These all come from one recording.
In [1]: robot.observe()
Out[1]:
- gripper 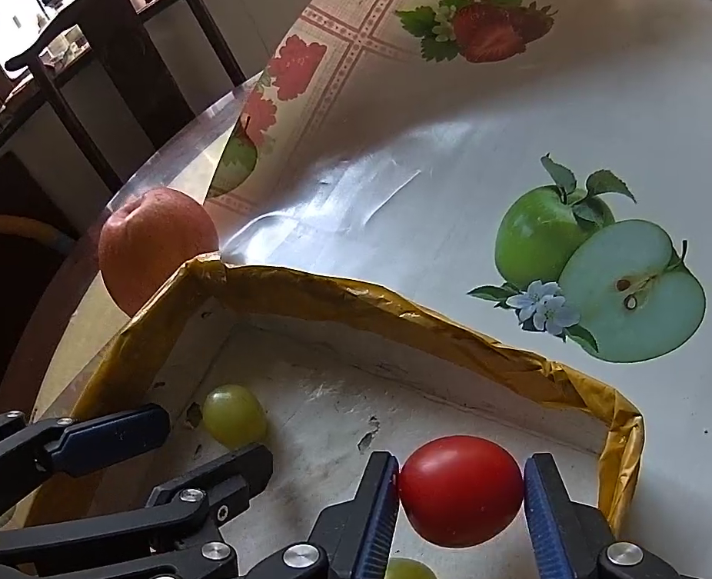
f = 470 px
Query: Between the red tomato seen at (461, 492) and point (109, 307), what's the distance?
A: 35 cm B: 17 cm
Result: A: 35 cm
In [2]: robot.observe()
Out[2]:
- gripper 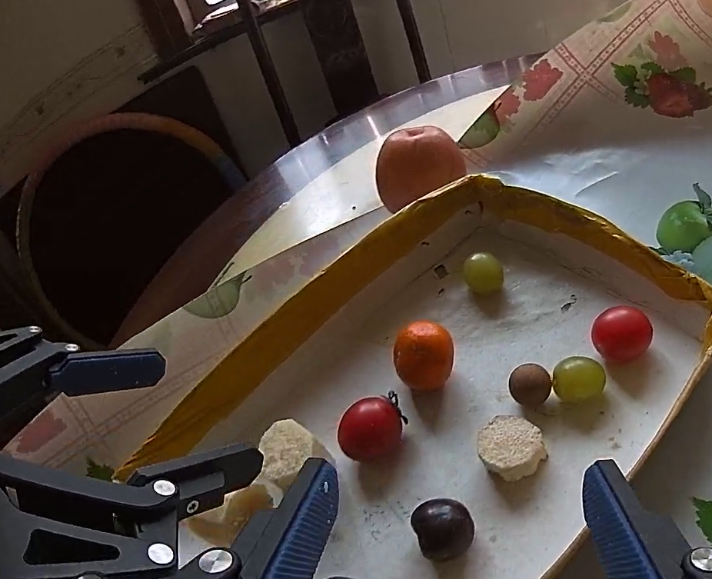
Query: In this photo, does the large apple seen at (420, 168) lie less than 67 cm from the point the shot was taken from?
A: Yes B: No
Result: A: Yes
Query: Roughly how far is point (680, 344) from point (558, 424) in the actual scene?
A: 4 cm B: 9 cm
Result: B: 9 cm
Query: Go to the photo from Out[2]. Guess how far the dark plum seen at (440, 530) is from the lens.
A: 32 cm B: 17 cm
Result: B: 17 cm
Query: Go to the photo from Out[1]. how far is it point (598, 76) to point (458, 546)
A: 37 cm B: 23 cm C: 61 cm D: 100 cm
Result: B: 23 cm
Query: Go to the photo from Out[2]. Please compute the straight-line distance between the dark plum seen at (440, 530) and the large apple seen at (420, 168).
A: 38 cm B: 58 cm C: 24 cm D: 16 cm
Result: C: 24 cm
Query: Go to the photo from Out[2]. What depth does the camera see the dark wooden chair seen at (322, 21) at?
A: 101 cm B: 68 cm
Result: A: 101 cm
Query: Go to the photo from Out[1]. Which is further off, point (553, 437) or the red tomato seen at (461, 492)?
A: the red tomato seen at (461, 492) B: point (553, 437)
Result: B: point (553, 437)
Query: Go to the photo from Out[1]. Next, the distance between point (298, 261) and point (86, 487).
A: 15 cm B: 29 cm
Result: A: 15 cm
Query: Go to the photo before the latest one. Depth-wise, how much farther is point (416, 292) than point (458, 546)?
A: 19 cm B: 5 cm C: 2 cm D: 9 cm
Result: D: 9 cm
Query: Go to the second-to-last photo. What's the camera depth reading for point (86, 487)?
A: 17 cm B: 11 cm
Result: A: 17 cm
